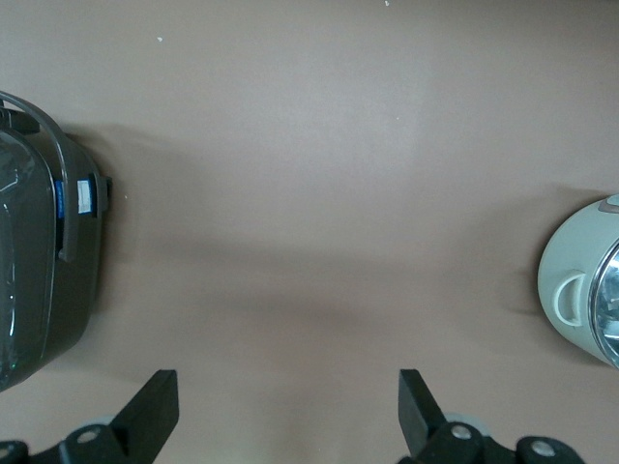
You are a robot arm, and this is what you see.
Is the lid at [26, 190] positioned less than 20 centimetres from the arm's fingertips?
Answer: no
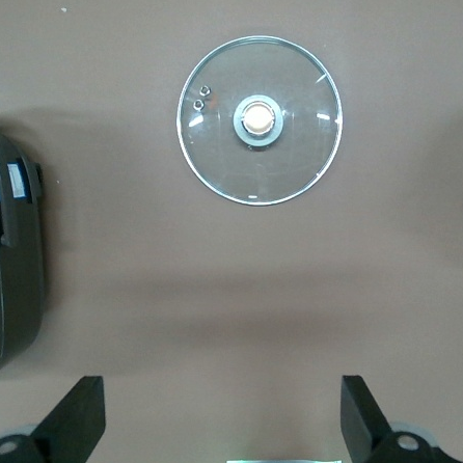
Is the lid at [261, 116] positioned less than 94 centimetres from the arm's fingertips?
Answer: yes
